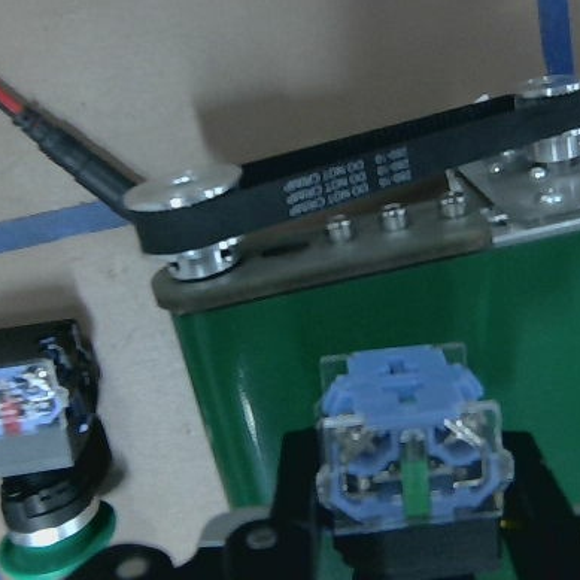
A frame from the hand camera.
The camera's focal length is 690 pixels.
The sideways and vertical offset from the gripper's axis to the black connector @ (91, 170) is 9.3 centimeters left and 6.8 centimeters up.
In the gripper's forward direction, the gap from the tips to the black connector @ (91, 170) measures 5.9 centimeters.
